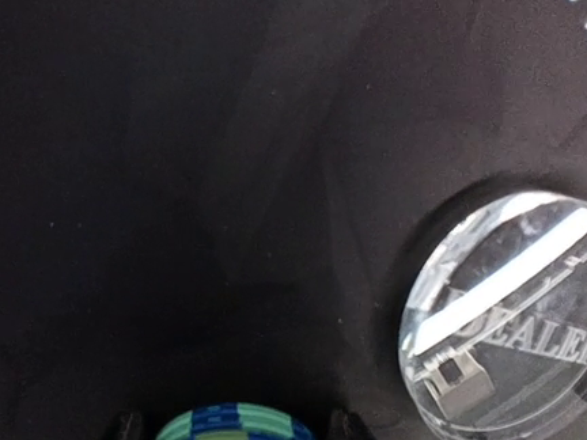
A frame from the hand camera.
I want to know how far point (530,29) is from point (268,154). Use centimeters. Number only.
5.9
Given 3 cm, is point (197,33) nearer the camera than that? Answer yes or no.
No
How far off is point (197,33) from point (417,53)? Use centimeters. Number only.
4.0
